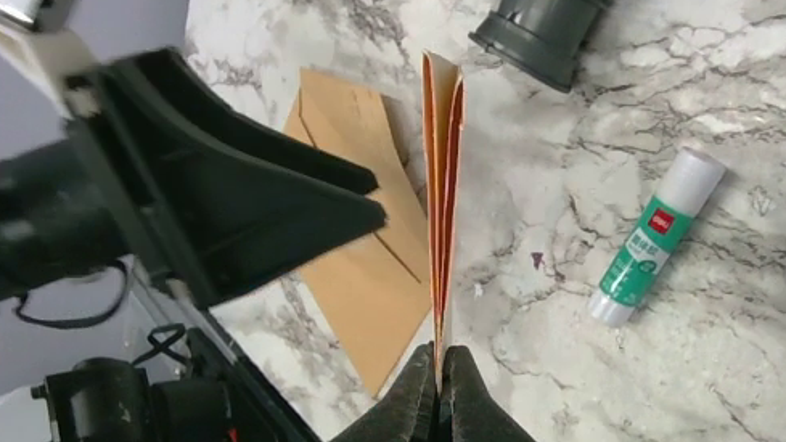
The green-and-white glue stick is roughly 0.018 meters across.
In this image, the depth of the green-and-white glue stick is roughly 0.250 meters.
